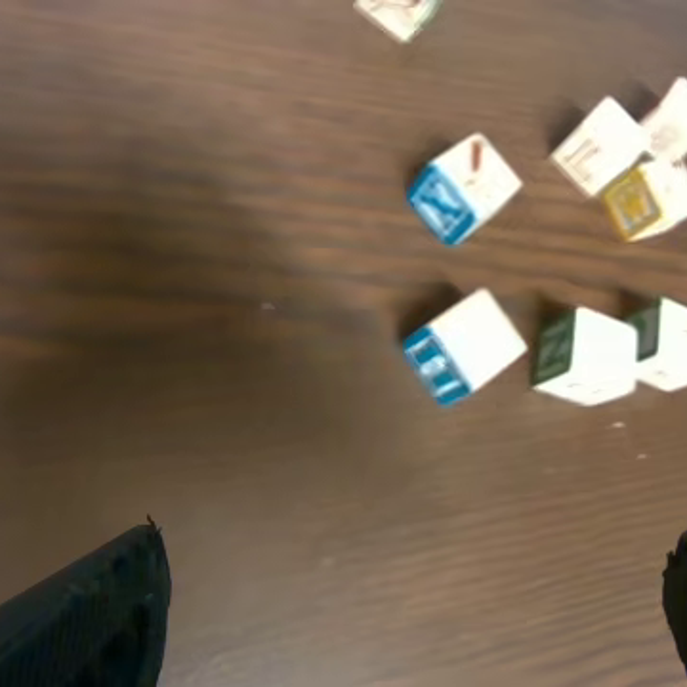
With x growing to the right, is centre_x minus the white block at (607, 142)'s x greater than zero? No
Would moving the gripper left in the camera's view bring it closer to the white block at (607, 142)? No
